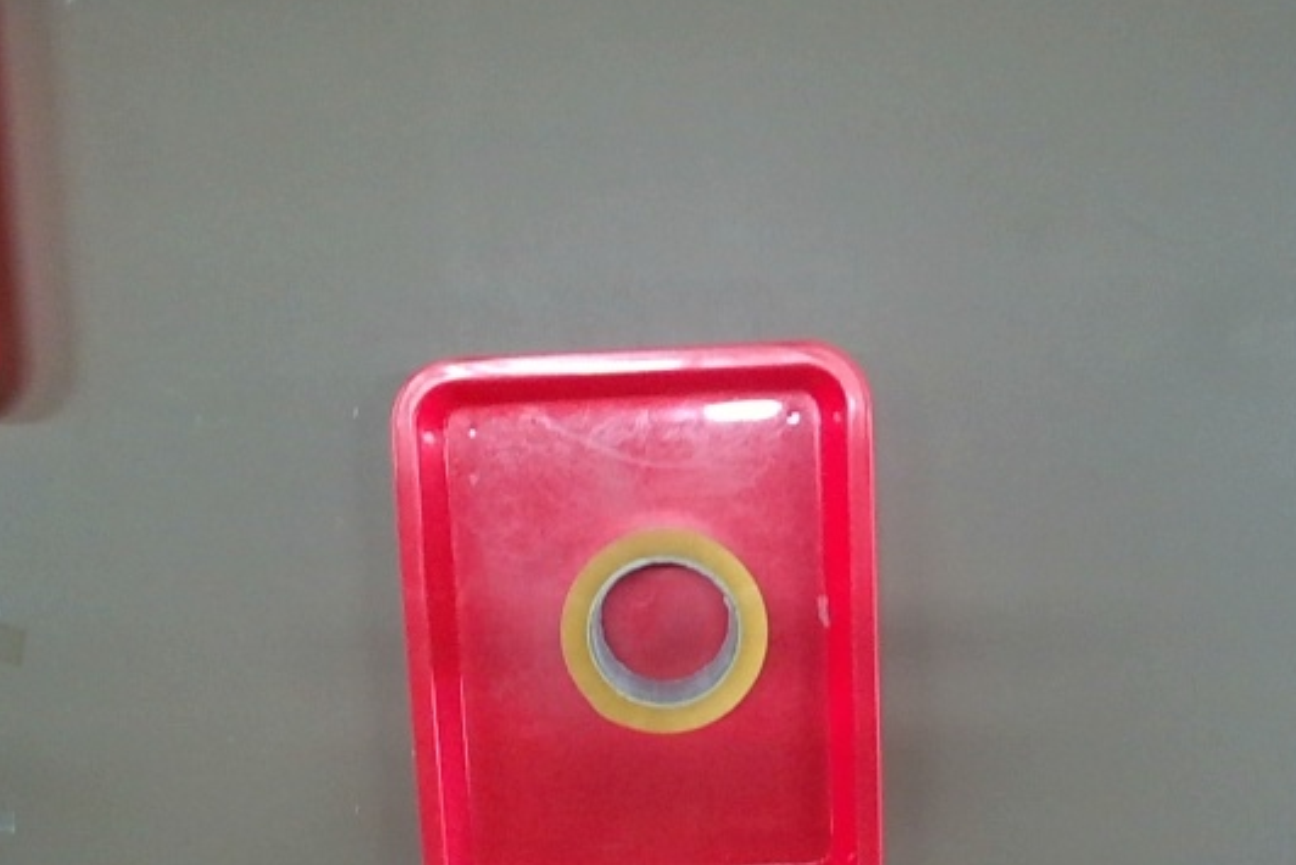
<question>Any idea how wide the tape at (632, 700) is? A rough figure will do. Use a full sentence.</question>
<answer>The width of the tape at (632, 700) is 4 in.</answer>
